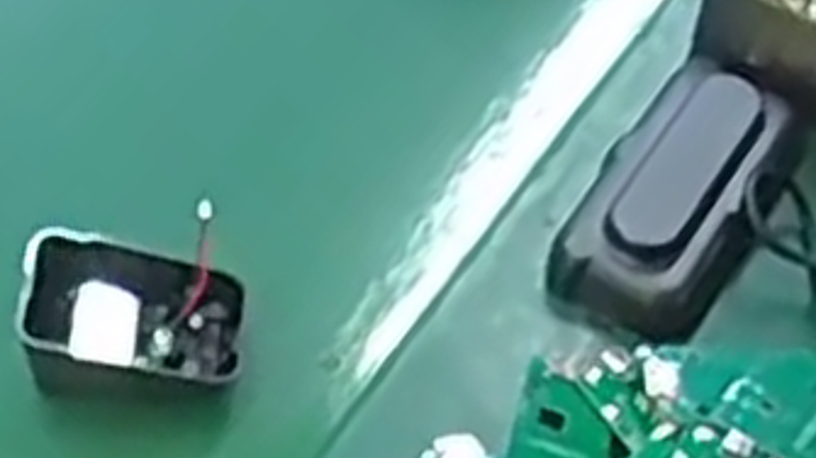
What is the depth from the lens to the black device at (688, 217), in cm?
57.4
